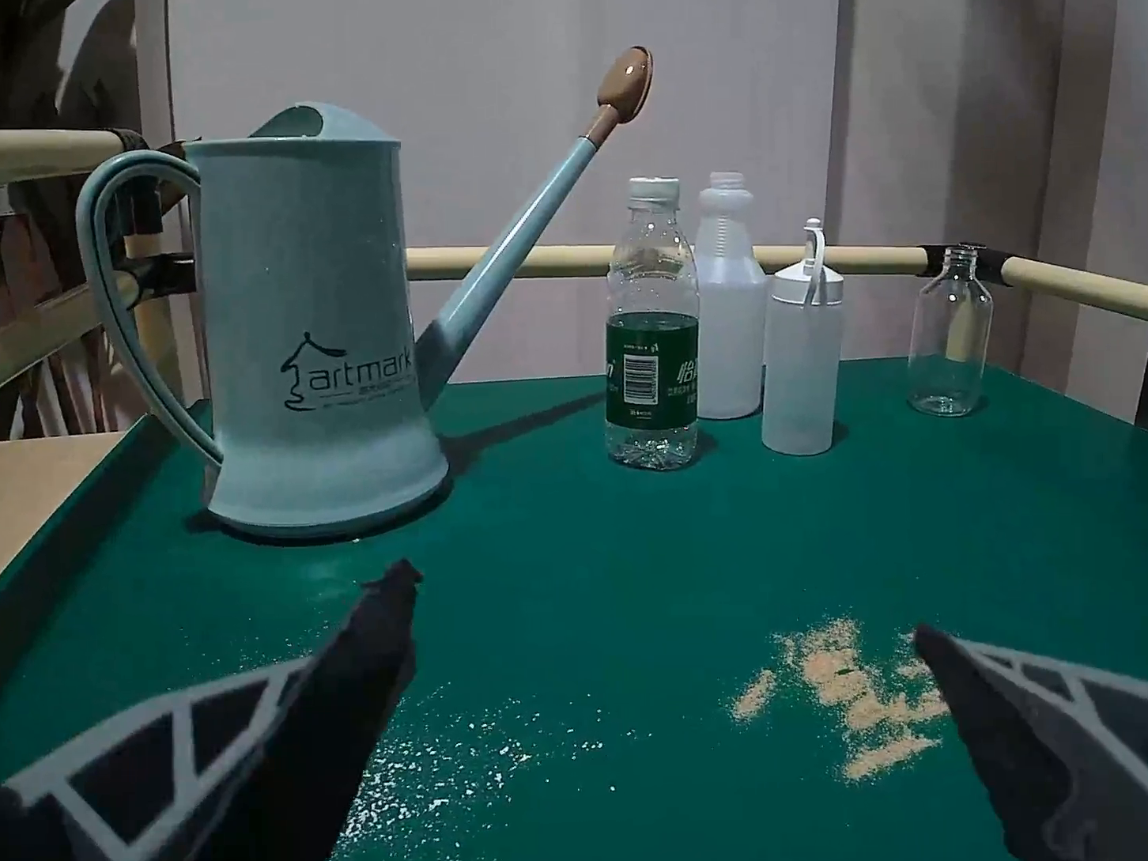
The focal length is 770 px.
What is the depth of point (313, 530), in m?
0.40
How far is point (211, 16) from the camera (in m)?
1.31
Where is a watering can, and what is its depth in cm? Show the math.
Location: (321, 443)
Edges: (359, 116), (422, 500)
Span in the image = sqrt((422 - 359)^2 + (500 - 116)^2) = 389 px
Actual span: about 20.8 cm
Distance from the camera = focal length * actual span / span in the image = 770 * 20.8 / 389 = 41.2 cm
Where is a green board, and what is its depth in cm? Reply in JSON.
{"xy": [673, 824], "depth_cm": 23.8}
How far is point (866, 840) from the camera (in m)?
0.23
